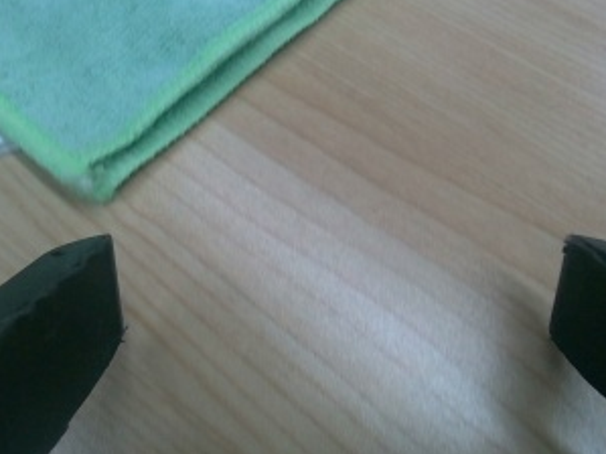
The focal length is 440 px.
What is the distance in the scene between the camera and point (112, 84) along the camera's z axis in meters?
0.130

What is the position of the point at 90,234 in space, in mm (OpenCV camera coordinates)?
(-56, 2, 115)

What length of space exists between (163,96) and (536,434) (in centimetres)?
12.3

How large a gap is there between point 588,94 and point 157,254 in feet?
0.428

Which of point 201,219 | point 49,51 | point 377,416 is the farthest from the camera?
point 49,51

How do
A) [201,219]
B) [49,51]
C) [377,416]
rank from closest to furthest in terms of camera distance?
[377,416] < [201,219] < [49,51]

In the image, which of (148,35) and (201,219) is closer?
(201,219)

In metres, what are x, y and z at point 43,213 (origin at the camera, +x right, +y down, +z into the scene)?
(-0.071, -0.004, 0.118)

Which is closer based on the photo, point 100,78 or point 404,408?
point 404,408

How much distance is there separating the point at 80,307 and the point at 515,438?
0.290 ft

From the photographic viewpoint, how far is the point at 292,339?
10.1 centimetres

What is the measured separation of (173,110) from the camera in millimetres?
127

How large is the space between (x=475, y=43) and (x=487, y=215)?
6.2 cm

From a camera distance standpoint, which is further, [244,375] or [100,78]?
[100,78]

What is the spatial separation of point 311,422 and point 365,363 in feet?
0.057

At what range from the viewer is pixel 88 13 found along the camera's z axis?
141 mm

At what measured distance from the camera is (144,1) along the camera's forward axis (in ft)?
0.467

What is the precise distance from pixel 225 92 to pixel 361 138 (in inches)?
1.71

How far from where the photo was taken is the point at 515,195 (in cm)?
11.6

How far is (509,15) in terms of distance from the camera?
145mm

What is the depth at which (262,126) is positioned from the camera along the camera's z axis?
0.128 meters

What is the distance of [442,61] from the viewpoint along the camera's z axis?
0.448 ft

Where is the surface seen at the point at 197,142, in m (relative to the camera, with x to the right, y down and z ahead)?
(-0.030, -0.024, 0.126)
